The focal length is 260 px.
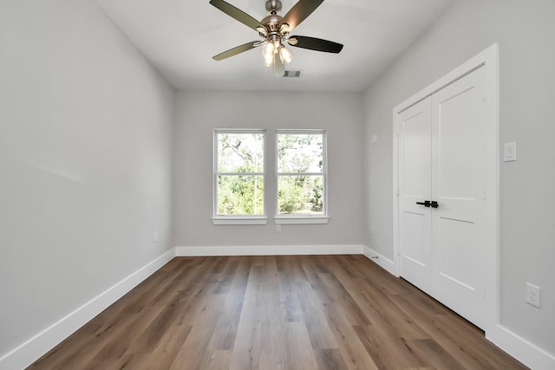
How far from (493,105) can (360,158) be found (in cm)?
252

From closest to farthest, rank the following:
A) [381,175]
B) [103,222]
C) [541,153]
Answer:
[541,153] → [103,222] → [381,175]

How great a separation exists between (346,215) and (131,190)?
3.15 meters

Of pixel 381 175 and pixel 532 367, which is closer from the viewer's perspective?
pixel 532 367

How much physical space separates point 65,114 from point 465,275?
11.0ft

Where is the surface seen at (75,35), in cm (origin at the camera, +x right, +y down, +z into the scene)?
(-156, -116, 200)

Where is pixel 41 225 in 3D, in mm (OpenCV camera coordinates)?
(-1540, 266, 1680)

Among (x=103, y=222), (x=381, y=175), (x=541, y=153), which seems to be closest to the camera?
(x=541, y=153)

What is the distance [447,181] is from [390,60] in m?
1.79

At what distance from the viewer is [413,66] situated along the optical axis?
286 cm

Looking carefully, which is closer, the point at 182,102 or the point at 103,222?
the point at 103,222

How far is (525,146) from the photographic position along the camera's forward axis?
1.60 meters

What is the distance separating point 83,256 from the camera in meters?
2.06

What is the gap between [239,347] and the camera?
1.72 metres

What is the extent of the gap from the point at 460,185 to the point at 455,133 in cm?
45

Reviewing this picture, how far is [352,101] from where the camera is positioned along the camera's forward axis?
4.34 m

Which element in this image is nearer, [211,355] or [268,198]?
[211,355]

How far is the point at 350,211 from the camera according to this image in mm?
4305

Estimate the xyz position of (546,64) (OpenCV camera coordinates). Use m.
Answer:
(1.55, -0.69, 1.49)

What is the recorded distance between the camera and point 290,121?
427cm

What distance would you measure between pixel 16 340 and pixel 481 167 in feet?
10.7

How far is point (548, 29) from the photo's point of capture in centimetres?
147

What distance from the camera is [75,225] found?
1.97 m
